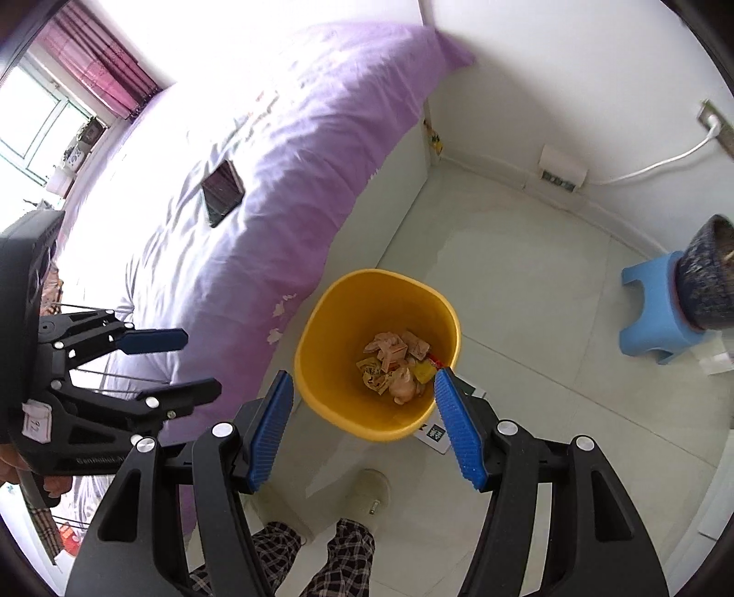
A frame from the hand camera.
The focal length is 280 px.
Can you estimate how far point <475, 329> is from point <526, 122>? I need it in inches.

23.0 inches

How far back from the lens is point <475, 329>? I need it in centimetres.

70.3 centimetres

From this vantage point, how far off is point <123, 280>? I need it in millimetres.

483 millimetres

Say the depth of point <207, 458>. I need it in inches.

2.4 inches

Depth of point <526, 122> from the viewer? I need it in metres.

0.546 metres

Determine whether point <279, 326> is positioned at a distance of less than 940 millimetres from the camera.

yes

